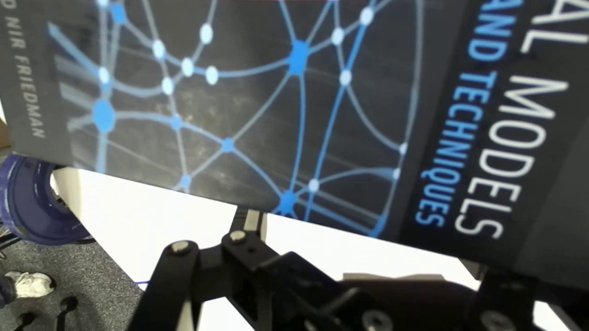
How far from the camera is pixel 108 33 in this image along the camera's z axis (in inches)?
3.61

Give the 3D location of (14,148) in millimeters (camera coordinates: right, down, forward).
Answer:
(-104, -6, 119)

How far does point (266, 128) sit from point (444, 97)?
0.151 ft

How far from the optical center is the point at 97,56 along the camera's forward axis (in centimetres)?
9.5

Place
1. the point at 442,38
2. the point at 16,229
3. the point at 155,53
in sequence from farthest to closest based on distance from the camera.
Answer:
the point at 16,229
the point at 155,53
the point at 442,38

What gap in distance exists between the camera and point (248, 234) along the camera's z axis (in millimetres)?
116

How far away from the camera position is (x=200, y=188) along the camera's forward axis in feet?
0.339

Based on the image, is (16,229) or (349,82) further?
(16,229)

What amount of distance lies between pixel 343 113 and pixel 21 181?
9.23 inches

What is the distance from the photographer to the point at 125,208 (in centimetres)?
22.9

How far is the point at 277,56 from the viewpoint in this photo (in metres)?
0.081

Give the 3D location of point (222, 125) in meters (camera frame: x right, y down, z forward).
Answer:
(-0.020, -0.012, 0.093)

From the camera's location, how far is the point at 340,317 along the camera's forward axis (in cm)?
7.3

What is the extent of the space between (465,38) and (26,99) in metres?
0.135

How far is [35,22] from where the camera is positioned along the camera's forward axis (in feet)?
0.316

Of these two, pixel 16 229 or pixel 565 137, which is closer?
pixel 565 137

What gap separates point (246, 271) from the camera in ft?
0.325

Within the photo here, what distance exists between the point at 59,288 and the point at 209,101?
75.64 inches

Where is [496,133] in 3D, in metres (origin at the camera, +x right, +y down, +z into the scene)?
(0.048, -0.007, 0.073)

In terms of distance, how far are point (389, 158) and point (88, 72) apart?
95 mm

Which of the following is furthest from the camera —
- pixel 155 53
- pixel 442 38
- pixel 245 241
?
pixel 245 241

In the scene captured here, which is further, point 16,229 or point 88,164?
point 16,229

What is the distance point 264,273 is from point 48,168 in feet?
0.695
